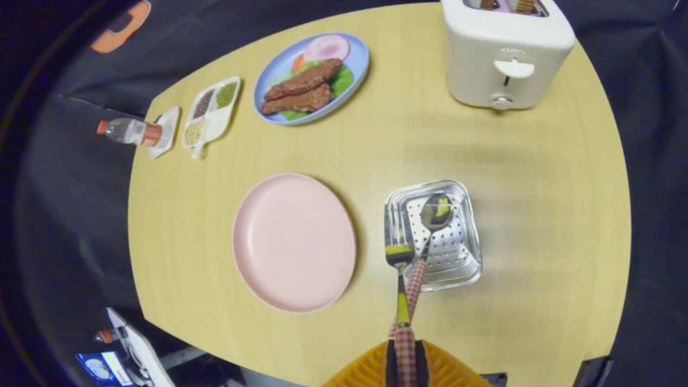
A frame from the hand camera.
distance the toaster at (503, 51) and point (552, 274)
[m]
0.296
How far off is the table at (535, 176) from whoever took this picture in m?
0.269
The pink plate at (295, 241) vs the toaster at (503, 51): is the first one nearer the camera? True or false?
false
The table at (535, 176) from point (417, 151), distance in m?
0.158
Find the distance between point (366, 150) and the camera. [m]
0.358
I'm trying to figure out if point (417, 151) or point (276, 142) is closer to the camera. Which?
point (417, 151)
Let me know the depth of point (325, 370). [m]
0.322
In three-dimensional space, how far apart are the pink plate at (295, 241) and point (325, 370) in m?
0.236
